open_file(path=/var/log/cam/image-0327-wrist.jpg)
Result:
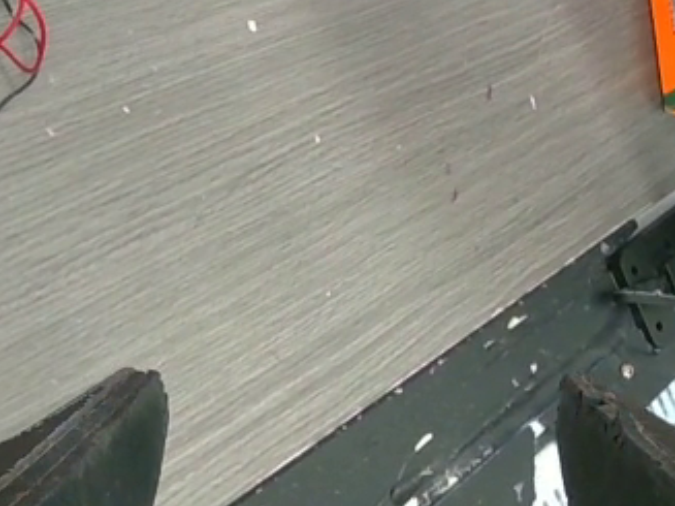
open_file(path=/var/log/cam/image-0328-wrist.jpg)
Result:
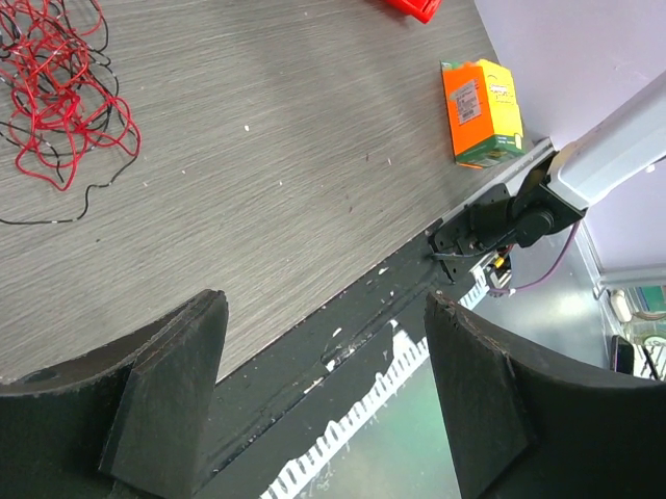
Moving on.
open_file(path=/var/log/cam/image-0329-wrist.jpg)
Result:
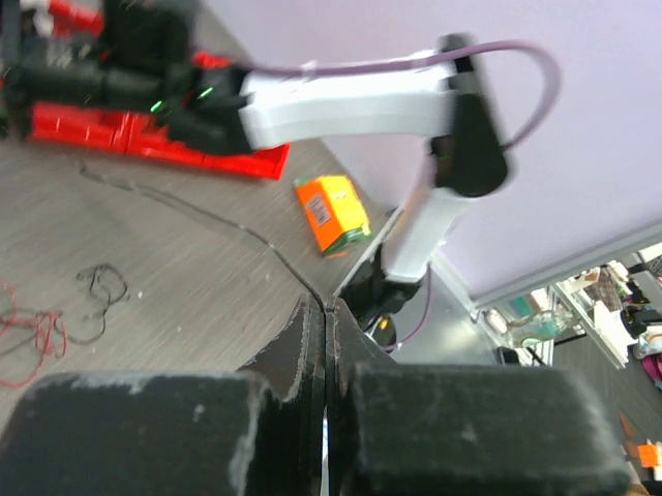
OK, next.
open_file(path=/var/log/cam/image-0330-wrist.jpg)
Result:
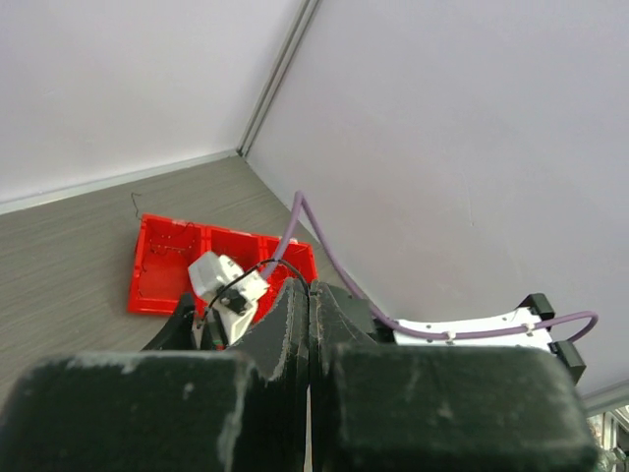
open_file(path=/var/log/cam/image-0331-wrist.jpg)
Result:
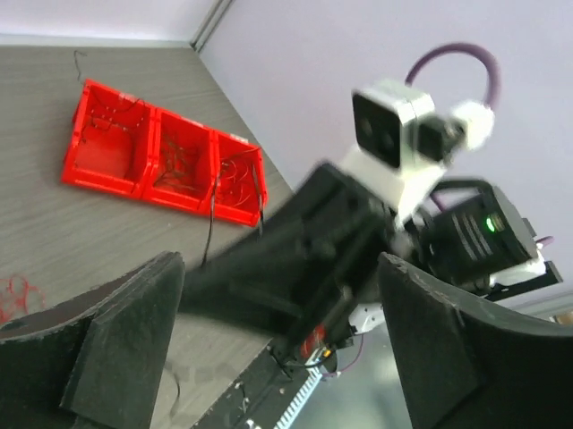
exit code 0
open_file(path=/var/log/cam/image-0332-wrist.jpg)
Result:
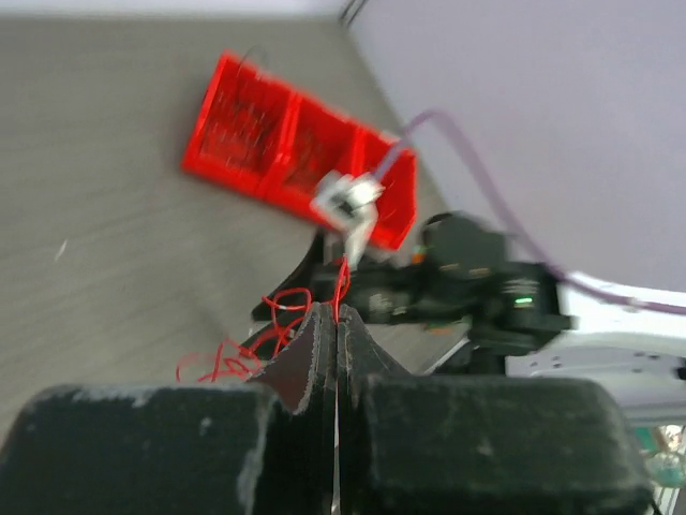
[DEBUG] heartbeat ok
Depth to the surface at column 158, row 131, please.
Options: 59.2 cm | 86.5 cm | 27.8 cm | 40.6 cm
59.2 cm
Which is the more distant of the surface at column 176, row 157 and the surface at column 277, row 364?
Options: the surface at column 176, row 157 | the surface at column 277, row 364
the surface at column 176, row 157
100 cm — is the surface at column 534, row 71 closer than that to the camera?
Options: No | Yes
Yes
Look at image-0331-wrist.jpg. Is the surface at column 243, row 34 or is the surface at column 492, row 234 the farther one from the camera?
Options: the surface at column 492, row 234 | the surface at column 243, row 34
the surface at column 243, row 34
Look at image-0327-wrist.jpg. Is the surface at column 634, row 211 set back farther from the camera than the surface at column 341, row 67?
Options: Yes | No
Yes
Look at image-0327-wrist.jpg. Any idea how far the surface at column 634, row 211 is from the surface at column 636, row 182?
2.1 cm
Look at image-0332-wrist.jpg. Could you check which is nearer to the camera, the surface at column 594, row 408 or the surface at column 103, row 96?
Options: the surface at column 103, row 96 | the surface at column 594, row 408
the surface at column 594, row 408
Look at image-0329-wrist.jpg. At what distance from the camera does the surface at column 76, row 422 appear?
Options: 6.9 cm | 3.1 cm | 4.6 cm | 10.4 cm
3.1 cm
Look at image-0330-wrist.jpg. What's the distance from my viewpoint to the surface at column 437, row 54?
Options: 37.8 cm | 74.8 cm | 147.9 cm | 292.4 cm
74.8 cm
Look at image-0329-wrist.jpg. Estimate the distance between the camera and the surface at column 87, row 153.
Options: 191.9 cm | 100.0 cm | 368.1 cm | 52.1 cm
52.1 cm
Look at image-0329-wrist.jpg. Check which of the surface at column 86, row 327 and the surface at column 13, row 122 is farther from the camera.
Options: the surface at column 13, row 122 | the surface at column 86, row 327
the surface at column 86, row 327
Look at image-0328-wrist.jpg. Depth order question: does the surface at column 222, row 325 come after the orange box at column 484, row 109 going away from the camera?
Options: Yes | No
No
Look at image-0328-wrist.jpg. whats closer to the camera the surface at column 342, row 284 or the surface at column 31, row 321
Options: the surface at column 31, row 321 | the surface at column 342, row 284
the surface at column 31, row 321
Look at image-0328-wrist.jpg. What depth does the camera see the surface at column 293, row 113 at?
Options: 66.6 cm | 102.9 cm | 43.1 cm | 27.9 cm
43.1 cm
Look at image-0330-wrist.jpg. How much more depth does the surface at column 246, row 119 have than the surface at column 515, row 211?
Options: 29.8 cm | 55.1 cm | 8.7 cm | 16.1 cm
29.8 cm
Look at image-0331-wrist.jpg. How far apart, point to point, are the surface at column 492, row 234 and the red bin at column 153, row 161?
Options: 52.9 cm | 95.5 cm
52.9 cm
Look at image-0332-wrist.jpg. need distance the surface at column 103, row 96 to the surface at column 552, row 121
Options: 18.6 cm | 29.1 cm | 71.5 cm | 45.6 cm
71.5 cm
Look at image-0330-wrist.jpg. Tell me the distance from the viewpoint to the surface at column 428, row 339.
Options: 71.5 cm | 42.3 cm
42.3 cm
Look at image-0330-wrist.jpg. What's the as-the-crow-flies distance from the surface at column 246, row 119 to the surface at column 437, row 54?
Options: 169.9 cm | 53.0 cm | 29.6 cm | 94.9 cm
53.0 cm
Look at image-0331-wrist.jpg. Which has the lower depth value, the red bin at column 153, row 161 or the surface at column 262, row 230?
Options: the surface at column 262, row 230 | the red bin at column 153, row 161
the surface at column 262, row 230
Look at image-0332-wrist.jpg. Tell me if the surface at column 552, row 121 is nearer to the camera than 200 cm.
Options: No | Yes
Yes
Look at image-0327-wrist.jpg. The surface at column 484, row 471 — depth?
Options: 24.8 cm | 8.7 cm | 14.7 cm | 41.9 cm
41.9 cm
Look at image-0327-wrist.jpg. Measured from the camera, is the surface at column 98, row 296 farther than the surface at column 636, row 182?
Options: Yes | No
No
